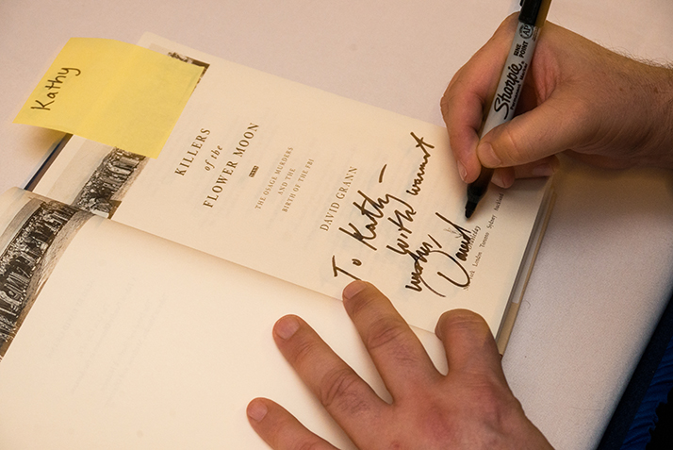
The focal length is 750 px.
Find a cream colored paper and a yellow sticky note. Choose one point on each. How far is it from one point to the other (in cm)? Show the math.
Cream colored paper: at (315, 194), depth ≈ 38.3 cm
Yellow sticky note: at (112, 94), depth ≈ 40.8 cm
Offset in the image plane ≈ 12.3 cm
Depth offset = 40.8 − 38.3 = 2.5 cm
Total distance = √(offset in the image plane² + depth offset²) = √(12.3² + 2.5²) = 12.6 cm
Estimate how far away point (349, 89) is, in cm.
43.3
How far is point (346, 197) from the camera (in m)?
0.38
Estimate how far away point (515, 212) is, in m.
0.38
